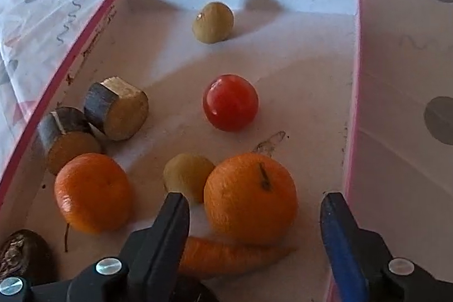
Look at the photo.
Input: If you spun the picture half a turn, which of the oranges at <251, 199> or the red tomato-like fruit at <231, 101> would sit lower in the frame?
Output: The red tomato-like fruit.
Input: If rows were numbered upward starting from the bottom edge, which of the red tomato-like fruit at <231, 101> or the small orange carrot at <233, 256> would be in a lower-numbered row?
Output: The small orange carrot.
